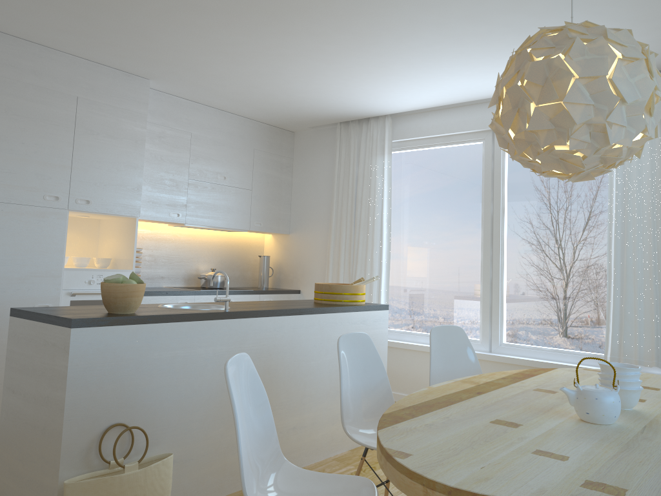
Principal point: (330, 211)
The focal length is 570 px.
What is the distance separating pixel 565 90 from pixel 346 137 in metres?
3.97

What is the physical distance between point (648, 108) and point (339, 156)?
13.1 feet

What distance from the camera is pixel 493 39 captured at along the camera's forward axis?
144 inches

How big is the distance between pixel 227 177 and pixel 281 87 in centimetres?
125

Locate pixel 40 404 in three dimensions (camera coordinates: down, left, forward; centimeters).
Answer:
(83, 125, 246)

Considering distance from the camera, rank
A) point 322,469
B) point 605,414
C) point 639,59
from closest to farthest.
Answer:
point 605,414, point 639,59, point 322,469

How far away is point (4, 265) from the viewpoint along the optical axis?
3852mm

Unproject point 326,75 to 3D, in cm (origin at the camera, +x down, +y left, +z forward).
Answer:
(-107, 3, 450)

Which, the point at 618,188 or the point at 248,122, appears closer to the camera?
the point at 618,188

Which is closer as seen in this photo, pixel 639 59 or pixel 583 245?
pixel 639 59

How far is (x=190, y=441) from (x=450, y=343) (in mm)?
1511

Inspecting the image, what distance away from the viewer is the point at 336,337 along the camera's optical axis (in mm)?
3733

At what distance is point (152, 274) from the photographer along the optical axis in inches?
213

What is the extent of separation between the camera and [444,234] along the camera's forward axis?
5.24m

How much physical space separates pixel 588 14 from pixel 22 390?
3527 millimetres

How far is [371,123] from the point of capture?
224 inches

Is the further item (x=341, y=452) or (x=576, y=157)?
(x=341, y=452)

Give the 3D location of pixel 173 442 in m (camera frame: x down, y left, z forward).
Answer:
(1.10, 0.75, 2.74)

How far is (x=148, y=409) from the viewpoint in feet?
8.66

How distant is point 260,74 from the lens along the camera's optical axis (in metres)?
4.53

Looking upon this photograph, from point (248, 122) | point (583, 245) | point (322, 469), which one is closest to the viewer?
point (322, 469)

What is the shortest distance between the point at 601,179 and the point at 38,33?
423 centimetres

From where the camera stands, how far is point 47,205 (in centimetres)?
408
